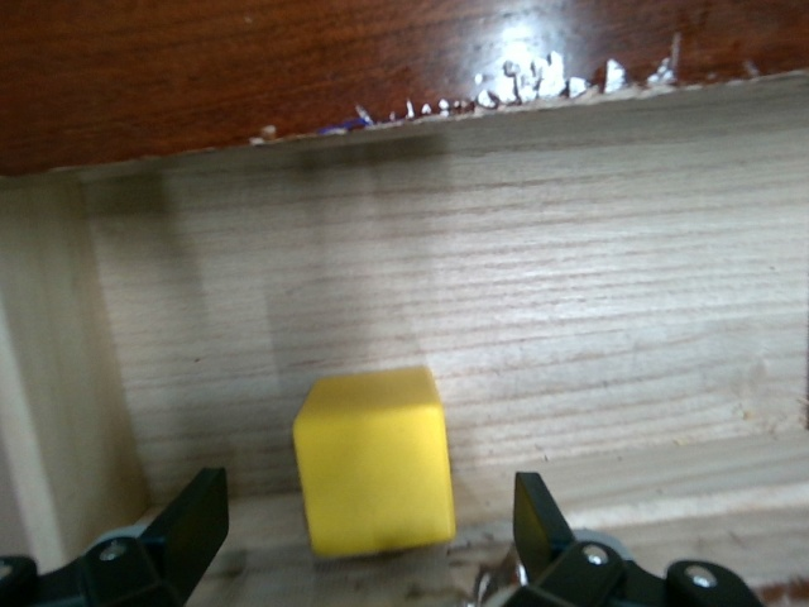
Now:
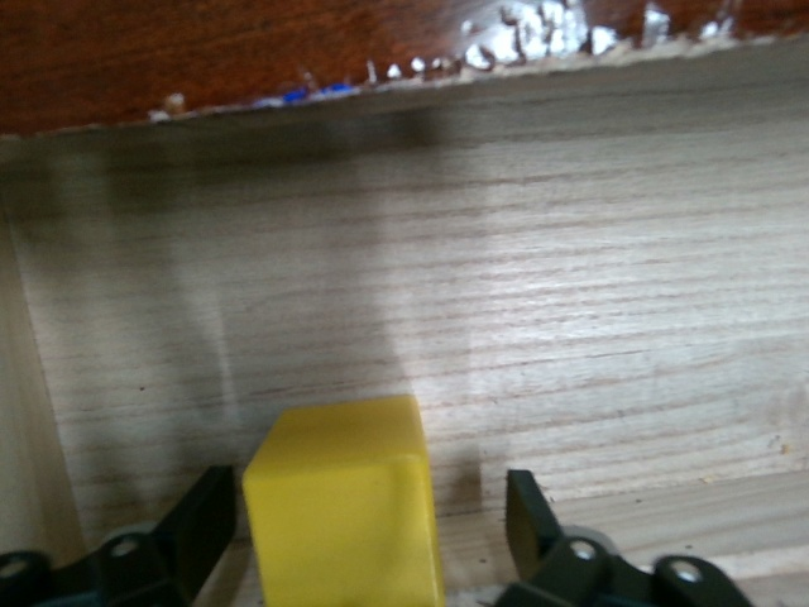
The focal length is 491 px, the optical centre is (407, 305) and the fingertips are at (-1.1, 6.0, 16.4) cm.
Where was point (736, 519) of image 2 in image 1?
[701, 471]
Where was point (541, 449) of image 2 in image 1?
[537, 414]
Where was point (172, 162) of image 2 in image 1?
[226, 168]
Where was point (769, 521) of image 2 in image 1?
[728, 471]
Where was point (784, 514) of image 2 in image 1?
[741, 465]
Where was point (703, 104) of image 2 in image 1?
[674, 119]
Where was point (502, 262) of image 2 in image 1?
[504, 253]
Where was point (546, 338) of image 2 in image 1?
[541, 318]
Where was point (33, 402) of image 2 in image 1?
[107, 371]
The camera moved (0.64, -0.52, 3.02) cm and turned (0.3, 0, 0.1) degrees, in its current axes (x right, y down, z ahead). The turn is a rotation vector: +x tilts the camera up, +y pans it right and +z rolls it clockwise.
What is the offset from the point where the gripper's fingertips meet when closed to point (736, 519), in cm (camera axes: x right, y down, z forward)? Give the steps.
In image 1: (701, 471)
Lens distortion: small
With the camera's turn undone = (701, 471) rotated by (-0.3, 0, -0.1) degrees = (702, 473)
Parallax in y = 473 - 519 = -46 px
Pixels from centre = 473 - 305 = 168 px
Depth = (focal length · move down - pixels from centre · move ahead) / parallax = (491 · (-0.52) - 168 · 3.02) / (-46) = (-255.32 - 507.36) / (-46) = -762.68 / (-46) = 16.6 cm
Right of the camera ≈ 11.3 cm
Down from the camera ≈ 7.3 cm
From the fingertips = (right, down, depth) - fingertips = (11.3, 7.3, 16.6) - (-1.1, 6.0, 16.4) = (12.4, 1.3, 0.2) cm
Would closing now pinch that exact spot? no
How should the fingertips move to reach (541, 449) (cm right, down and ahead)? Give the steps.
In image 1: (537, 414)
Lens distortion: small
With the camera's turn undone = (537, 414) rotated by (-0.3, 0, -0.1) degrees = (537, 416)
Parallax in y = 416 - 449 = -33 px
Pixels from centre = 416 - 305 = 111 px
Depth = (focal length · move down - pixels from centre · move ahead) / parallax = (491 · (-0.52) - 111 · 3.02) / (-33) = (-255.32 - 335.22) / (-33) = -590.54 / (-33) = 17.9 cm
Right of the camera = (x - centre x) · depth / focal length = (541 - 407) · 17.9 / 491 = 4.9 cm
Down from the camera = (y - centre y) · depth / focal length = (449 - 305) · 17.9 / 491 = 5.2 cm
From the fingertips = (right, down, depth) - fingertips = (4.9, 5.2, 17.9) - (-1.1, 6.0, 16.4) = (6.0, -0.8, 1.5) cm
Would closing now pinch that exact spot? no
